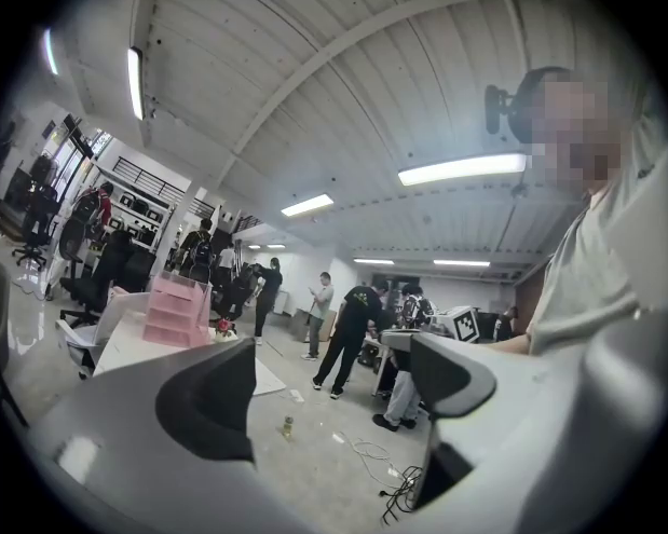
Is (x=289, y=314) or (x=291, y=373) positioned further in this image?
(x=289, y=314)

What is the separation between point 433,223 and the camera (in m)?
2.578

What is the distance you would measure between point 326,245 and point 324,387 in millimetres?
3666

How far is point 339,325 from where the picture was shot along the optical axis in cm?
193.1

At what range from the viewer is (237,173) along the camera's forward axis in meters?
2.540

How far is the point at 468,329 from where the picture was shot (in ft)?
0.771

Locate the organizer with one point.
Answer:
[177,311]

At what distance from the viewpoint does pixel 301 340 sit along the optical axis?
3.709 metres

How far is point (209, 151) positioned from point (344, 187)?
96.49 inches

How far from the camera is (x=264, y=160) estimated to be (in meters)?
2.117

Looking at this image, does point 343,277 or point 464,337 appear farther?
point 343,277

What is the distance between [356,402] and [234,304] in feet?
7.811

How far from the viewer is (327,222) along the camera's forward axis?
3.228 metres

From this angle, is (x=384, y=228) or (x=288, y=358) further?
(x=384, y=228)

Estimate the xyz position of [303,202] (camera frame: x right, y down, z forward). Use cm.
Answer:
(-46.1, -98.8, 234.9)

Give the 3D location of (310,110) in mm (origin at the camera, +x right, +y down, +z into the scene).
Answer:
(-245, -1601, 1255)

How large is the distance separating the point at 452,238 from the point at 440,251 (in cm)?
67.2

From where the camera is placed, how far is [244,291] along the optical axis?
2592 millimetres
